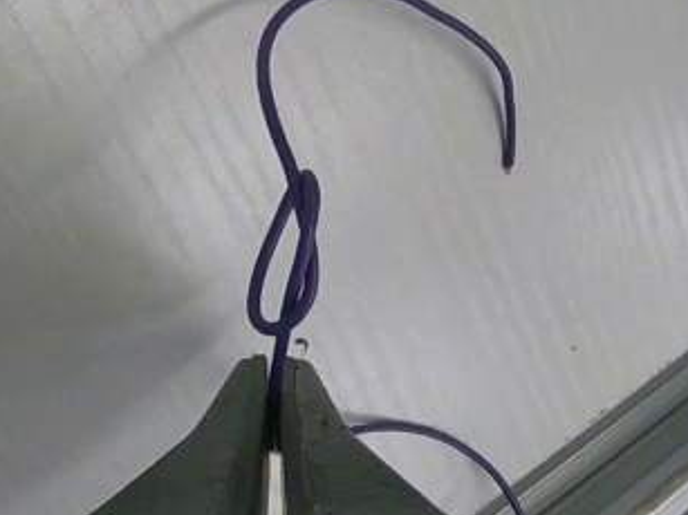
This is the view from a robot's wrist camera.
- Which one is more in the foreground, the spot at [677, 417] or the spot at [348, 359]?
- The spot at [348, 359].
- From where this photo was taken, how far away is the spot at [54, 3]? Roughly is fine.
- ~131 millimetres.
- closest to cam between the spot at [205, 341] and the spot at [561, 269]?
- The spot at [205, 341].
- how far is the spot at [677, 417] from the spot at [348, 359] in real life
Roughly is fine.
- ~107 millimetres.
